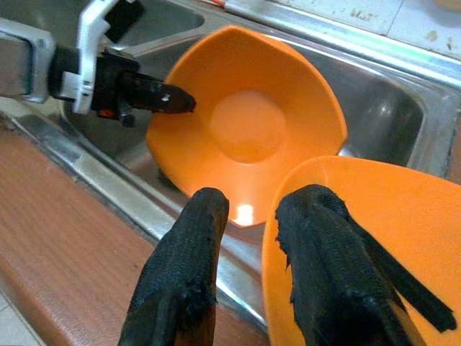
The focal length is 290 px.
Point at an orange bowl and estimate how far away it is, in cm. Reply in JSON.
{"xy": [268, 114], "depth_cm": 33.9}
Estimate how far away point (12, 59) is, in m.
0.221
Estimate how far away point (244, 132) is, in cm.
35.2
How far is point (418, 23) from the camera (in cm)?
43.3
